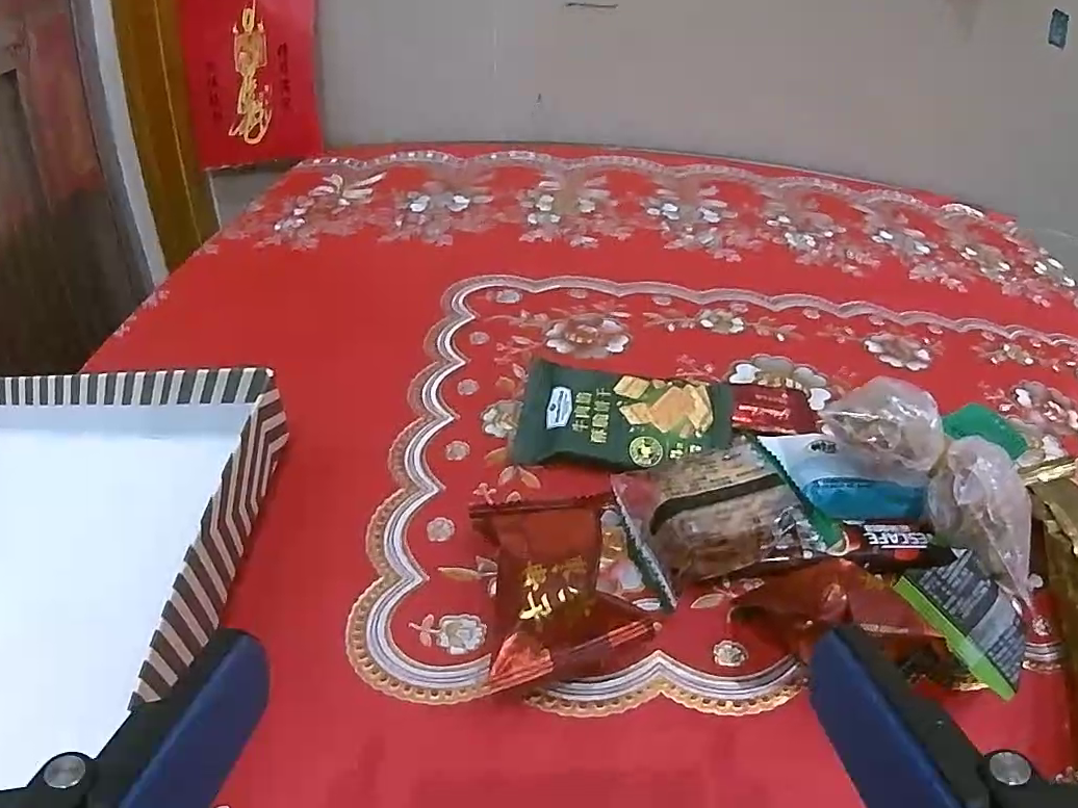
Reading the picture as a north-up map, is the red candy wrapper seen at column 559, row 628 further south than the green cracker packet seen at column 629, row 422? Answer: yes
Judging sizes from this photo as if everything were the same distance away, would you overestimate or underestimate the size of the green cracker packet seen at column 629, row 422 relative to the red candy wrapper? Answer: underestimate
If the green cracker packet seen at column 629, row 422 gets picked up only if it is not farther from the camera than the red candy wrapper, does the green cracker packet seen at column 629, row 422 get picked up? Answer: no
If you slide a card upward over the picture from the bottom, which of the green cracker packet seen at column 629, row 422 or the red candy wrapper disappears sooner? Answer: the red candy wrapper
